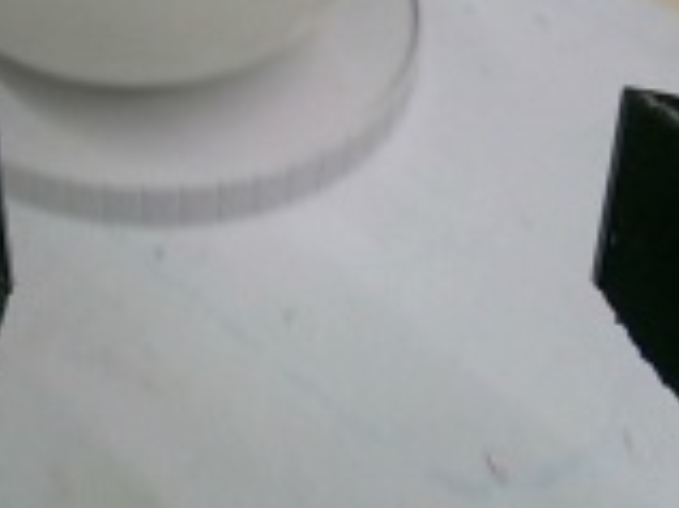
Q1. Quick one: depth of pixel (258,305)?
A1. The estimated depth of pixel (258,305) from the camera is 0.234 m.

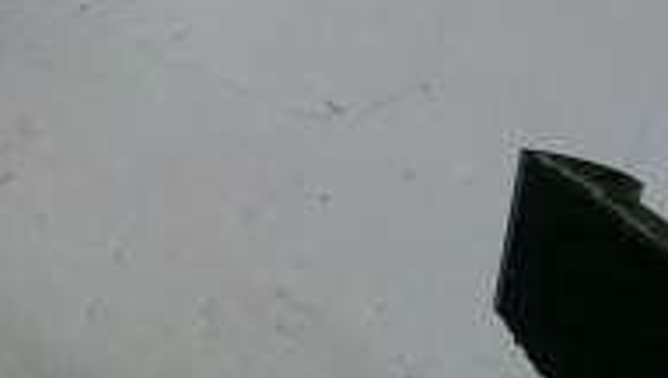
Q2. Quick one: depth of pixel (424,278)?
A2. The estimated depth of pixel (424,278) from the camera is 0.208 m.

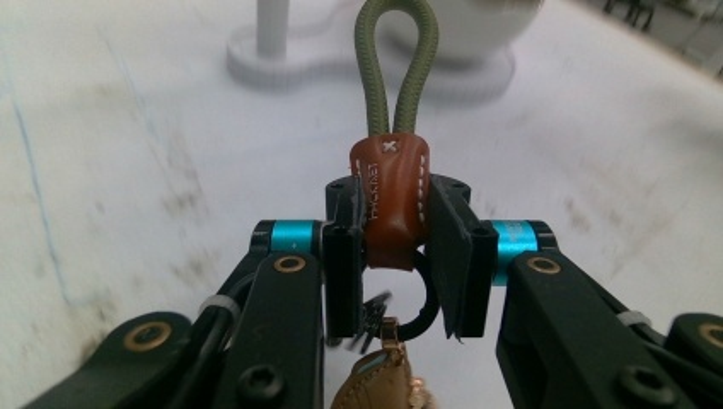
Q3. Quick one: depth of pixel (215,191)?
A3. The estimated depth of pixel (215,191) from the camera is 0.177 m.

